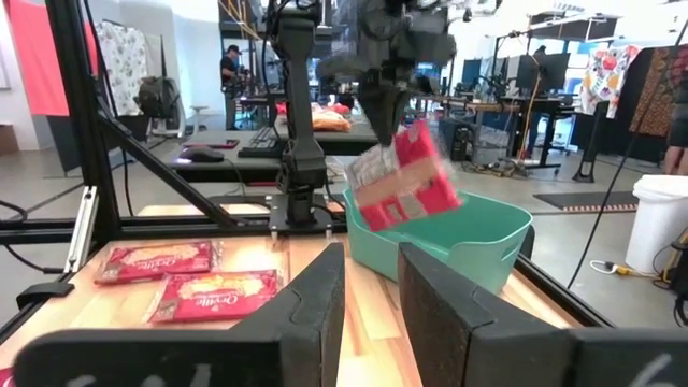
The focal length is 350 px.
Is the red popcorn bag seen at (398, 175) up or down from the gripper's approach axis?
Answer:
down
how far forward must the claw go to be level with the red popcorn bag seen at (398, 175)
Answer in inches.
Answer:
~11.9 in
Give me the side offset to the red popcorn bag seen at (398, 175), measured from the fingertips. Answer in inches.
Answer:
right 2.3 in
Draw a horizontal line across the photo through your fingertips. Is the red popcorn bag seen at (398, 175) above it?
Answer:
yes
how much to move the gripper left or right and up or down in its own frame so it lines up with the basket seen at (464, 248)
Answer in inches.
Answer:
right 5.0 in, down 5.3 in
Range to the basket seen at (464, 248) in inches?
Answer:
~15.2 in
